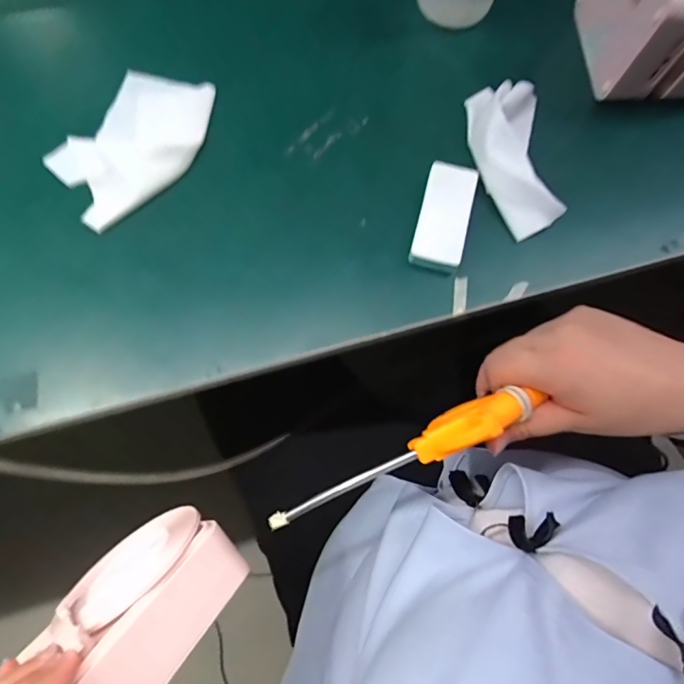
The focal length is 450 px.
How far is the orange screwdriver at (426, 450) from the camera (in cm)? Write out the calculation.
Edges: (269, 517), (547, 400)
Physical size across the view ≈ 18.5 cm
Size in pixels = sqrt((547 - 269)^2 + (517 - 400)^2) = 302 px
Depth = focal length * physical size / size in pixels = 450 * 18.5 / 302 = 27.6 cm
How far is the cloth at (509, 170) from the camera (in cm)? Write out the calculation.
Edges: (490, 87), (530, 237)
Physical size across the view ≈ 13.3 cm
Size in pixels = sqrt((530 - 490)^2 + (237 - 87)^2) = 155 px
Depth = focal length * physical size / size in pixels = 450 * 13.3 / 155 = 38.6 cm
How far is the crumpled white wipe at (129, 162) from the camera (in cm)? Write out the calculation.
Edges: (214, 86), (81, 221)
Physical size across the view ≈ 16.7 cm
Size in pixels = sqrt((214 - 81)^2 + (221 - 86)^2) = 190 px
Depth = focal length * physical size / size in pixels = 450 * 16.7 / 190 = 39.6 cm
